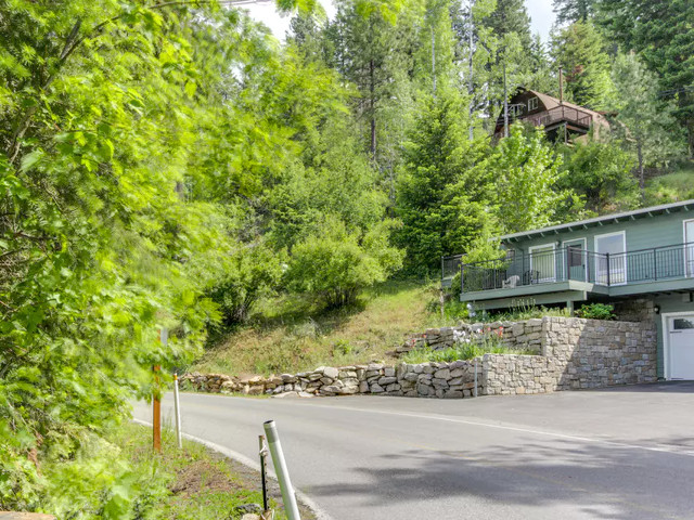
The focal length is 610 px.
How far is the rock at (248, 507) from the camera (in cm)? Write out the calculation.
Opposite edges: (234, 508), (261, 508)
Real span ≈ 26.6 cm
Span in the image = 261 - 234 = 27 px
Distance from the camera = focal length · real span / span in the image = 610 · 26.6 / 27 = 601.0 cm
